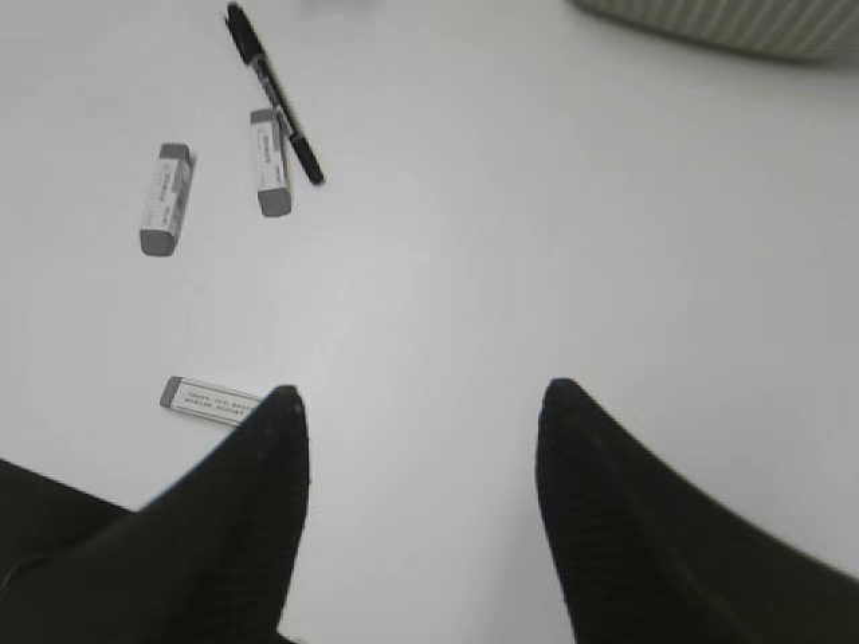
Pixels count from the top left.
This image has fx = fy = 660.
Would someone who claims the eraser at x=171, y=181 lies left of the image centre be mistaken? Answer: no
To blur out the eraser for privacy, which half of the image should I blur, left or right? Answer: left
